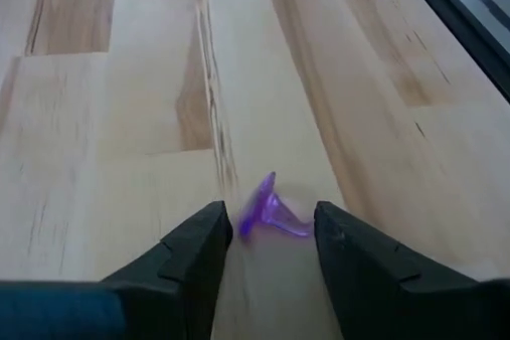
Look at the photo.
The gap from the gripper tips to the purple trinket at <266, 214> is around 0.5 cm.
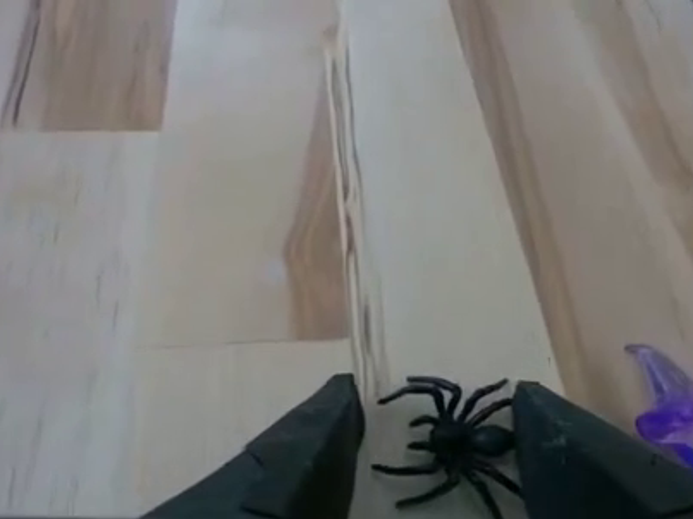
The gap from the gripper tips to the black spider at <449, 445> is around 0.8 cm.
